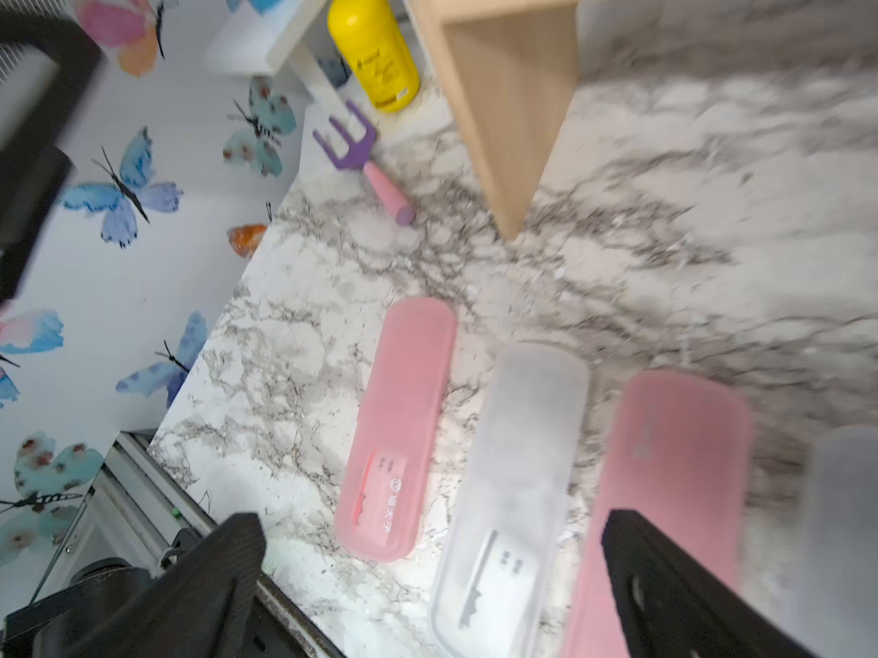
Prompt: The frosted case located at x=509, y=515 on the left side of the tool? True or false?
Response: false

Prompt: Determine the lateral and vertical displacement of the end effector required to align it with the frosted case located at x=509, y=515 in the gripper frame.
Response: 6.5 cm right, then 15.8 cm down

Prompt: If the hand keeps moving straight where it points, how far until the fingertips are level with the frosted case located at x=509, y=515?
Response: 13.0 cm

